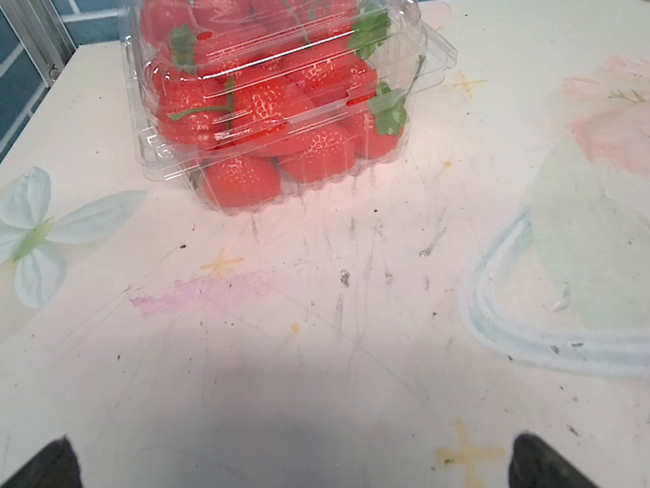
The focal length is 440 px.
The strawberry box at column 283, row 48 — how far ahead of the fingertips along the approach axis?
The forward distance from the fingertips along the gripper's pointing direction to the strawberry box at column 283, row 48 is 6.6in.
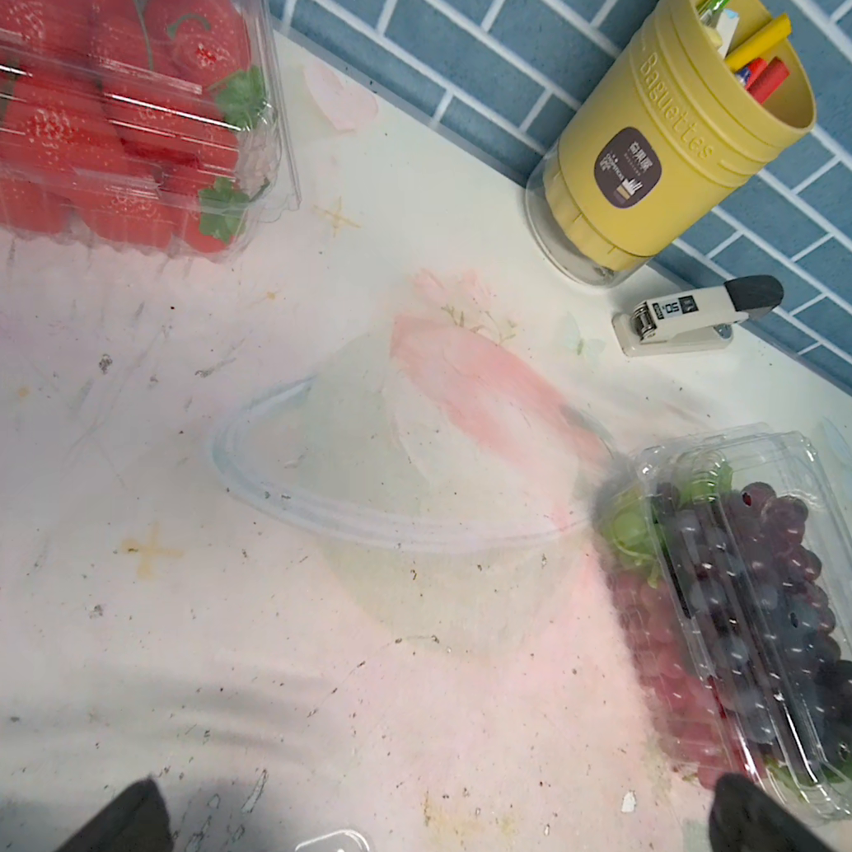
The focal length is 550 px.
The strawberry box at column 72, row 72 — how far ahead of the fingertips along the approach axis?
The forward distance from the fingertips along the gripper's pointing direction to the strawberry box at column 72, row 72 is 7.8in.
